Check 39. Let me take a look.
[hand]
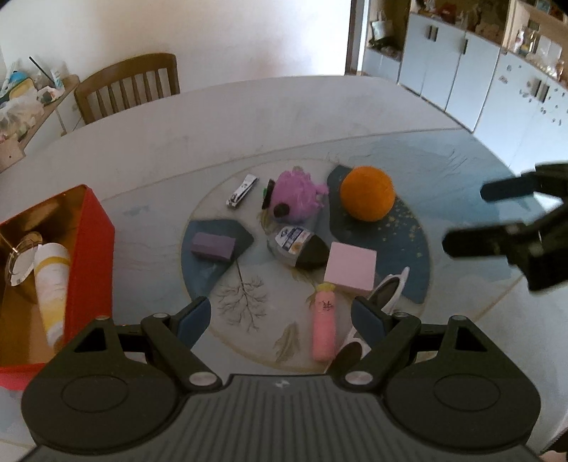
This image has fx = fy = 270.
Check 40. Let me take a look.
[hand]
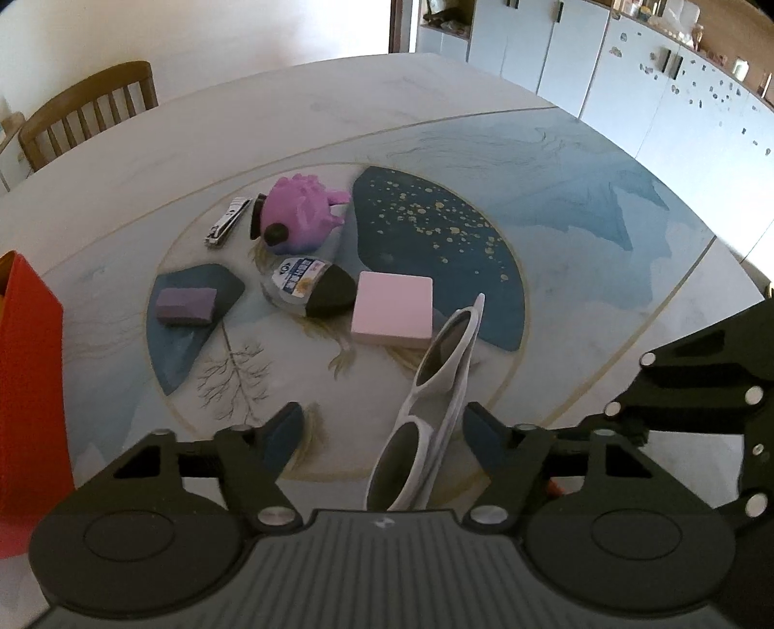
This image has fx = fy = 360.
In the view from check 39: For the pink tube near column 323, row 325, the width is 2 centimetres.
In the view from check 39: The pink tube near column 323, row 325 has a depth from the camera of 19 centimetres.
